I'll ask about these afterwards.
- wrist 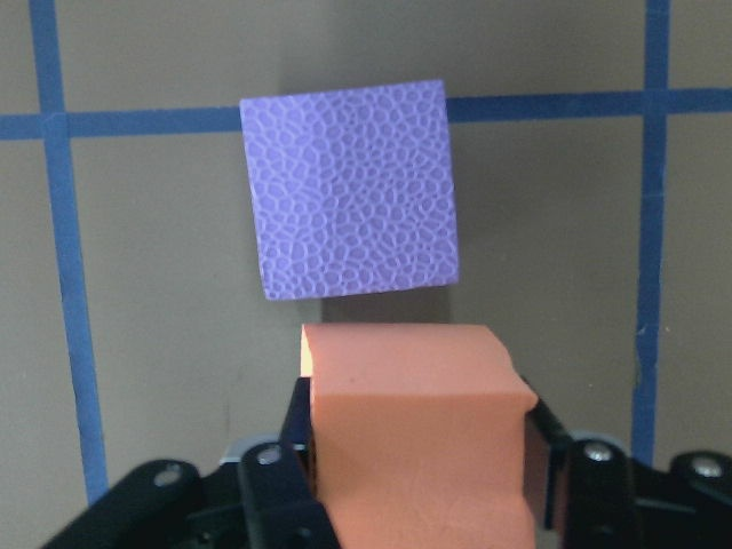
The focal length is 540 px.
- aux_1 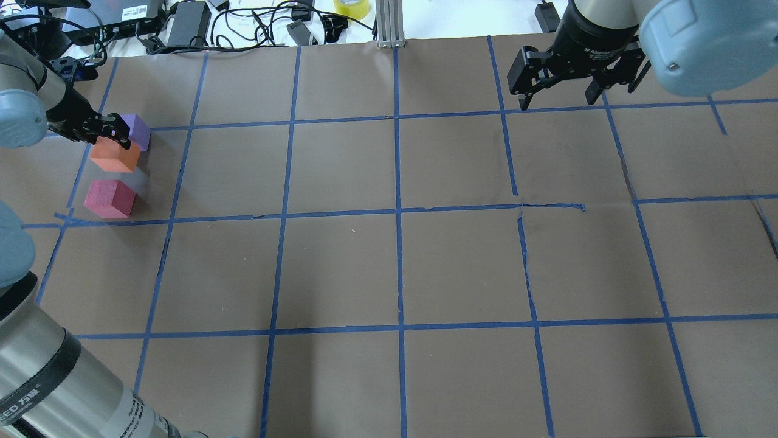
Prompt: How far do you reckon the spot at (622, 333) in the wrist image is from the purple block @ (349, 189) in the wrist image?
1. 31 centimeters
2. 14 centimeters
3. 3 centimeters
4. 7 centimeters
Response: 2. 14 centimeters

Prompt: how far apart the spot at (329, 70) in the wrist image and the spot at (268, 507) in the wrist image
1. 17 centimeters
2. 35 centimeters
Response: 1. 17 centimeters

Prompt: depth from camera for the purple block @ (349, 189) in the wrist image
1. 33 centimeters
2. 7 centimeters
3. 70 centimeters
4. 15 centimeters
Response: 4. 15 centimeters

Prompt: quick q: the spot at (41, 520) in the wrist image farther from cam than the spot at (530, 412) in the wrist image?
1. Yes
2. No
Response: 1. Yes

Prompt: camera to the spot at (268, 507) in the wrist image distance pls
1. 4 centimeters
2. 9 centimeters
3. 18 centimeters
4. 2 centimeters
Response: 2. 9 centimeters

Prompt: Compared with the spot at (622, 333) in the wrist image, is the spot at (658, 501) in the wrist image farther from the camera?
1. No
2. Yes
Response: 1. No

